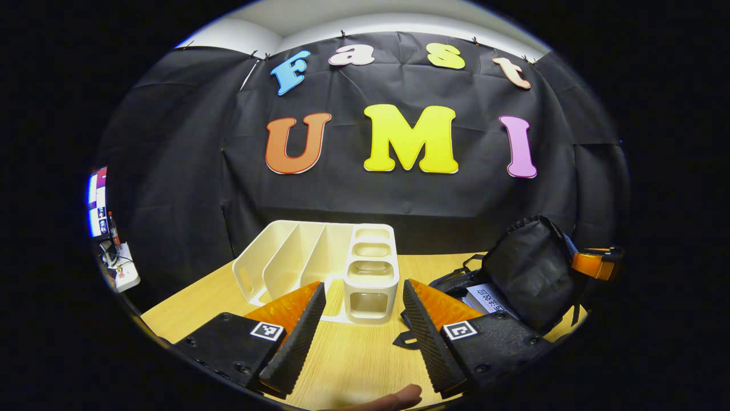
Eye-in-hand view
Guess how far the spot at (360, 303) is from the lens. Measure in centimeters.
Approximately 29.0cm.
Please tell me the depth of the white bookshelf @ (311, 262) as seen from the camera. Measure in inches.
Approximately 14.0in.
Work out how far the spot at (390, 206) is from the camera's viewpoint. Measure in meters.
Approximately 0.629m.
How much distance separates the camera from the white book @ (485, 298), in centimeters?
Approximately 26.2cm.
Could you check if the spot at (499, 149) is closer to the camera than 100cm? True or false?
True.
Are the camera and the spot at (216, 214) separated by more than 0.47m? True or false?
True.
